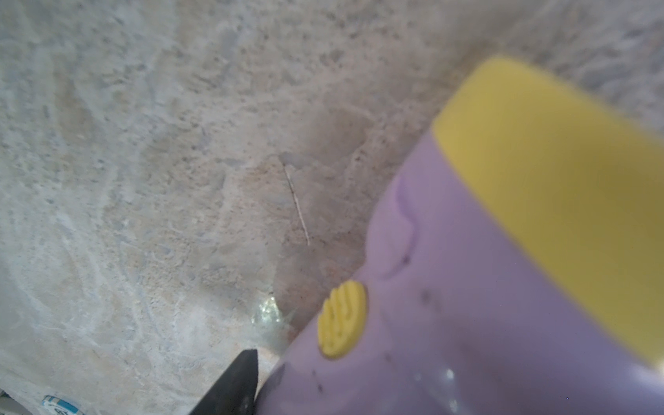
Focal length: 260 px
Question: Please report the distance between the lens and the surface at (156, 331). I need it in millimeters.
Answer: About 124 millimeters

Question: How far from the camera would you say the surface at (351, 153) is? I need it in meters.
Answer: About 0.061 meters

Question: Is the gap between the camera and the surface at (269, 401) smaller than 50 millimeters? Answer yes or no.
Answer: No

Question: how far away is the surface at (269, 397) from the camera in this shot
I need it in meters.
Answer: About 0.069 meters

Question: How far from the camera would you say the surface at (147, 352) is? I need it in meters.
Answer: About 0.138 meters

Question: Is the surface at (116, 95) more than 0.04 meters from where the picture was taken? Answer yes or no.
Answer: Yes

